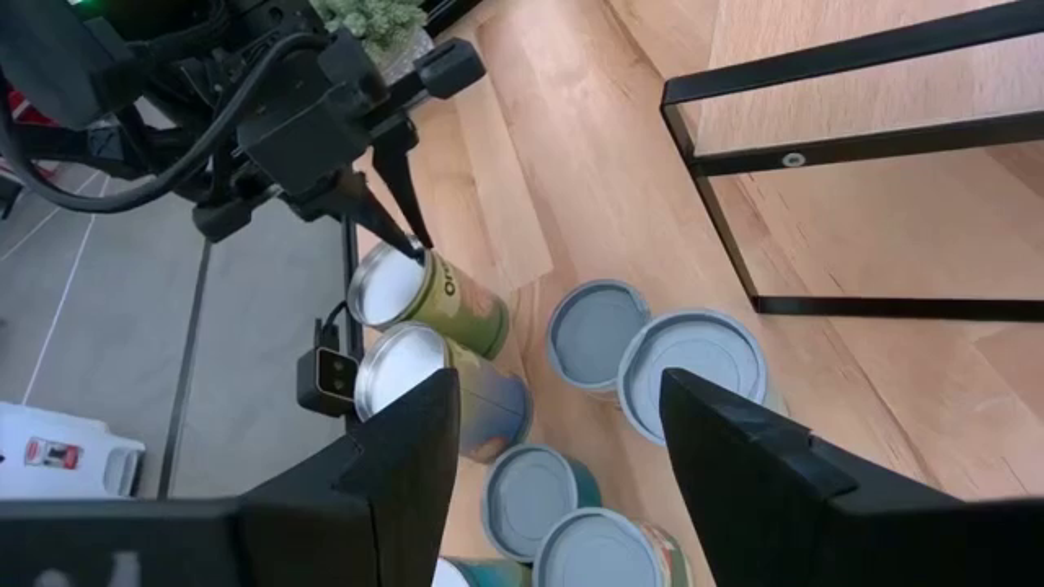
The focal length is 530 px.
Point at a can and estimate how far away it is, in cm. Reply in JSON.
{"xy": [400, 291], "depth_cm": 33.5}
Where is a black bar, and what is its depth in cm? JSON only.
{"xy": [795, 67], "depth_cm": 15.3}
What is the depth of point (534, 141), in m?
0.477
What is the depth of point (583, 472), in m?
0.309
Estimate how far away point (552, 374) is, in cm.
36.6
